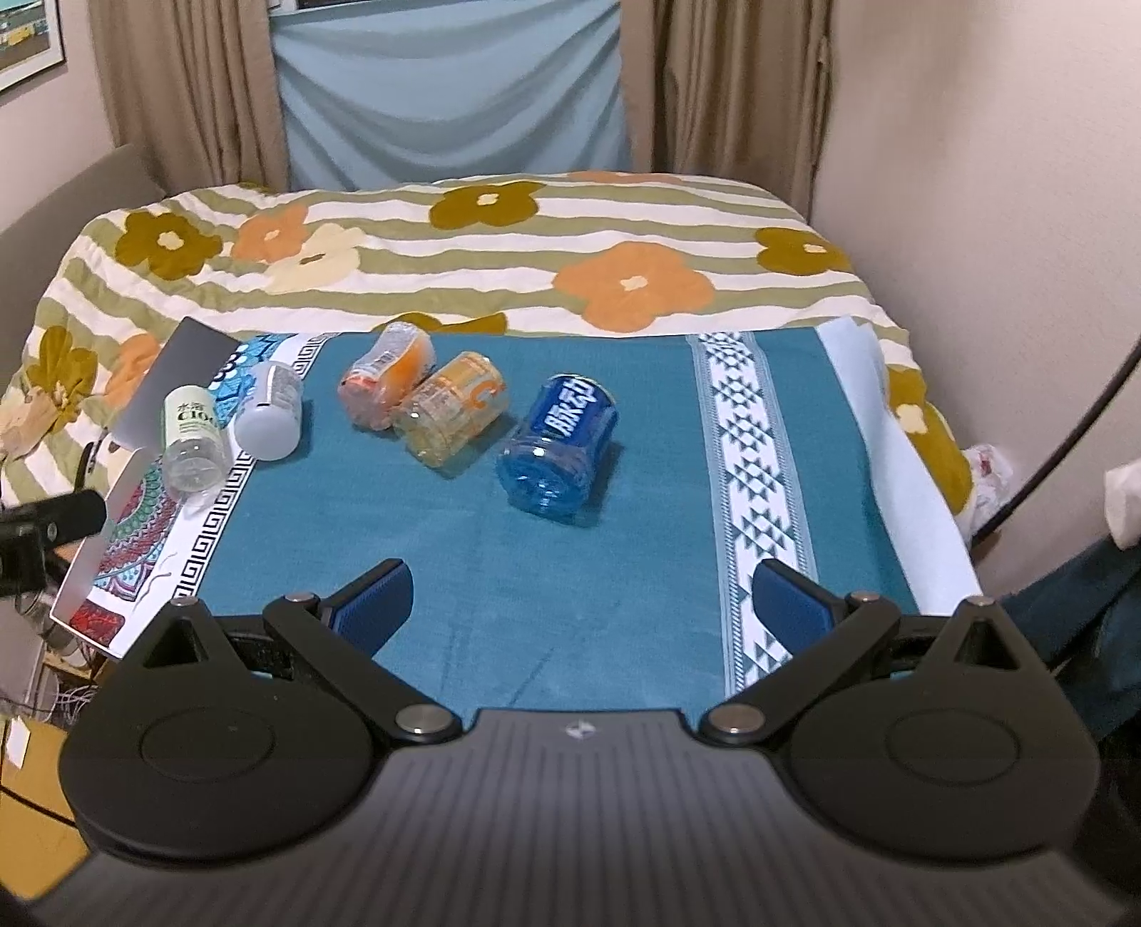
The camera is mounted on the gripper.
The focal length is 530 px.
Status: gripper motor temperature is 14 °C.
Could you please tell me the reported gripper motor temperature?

14 °C.

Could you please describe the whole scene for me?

This is a bedroom with a bed covered in striped, floral bedding, and a cloth-covered surface in front of it holding some plastic bottles. Curtains and a hanging light blue cloth are at the back, and the dark jaws of a gripper fill the bottom of the view.

Ignore everything else; how wide is the thing located at (x=560, y=446), in cm? Answer in a sentence.

To fit around the thing located at (x=560, y=446), the fingers should spread 6.0 cm.

How far does the camera sit from the thing located at (x=389, y=379), in cm? Answer in a sentence.

In this image, the depth of the thing located at (x=389, y=379) is roughly 40.4 cm.

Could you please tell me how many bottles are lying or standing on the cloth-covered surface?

There are five bottles on the surface.

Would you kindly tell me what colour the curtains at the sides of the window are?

The curtains at the sides are brown.

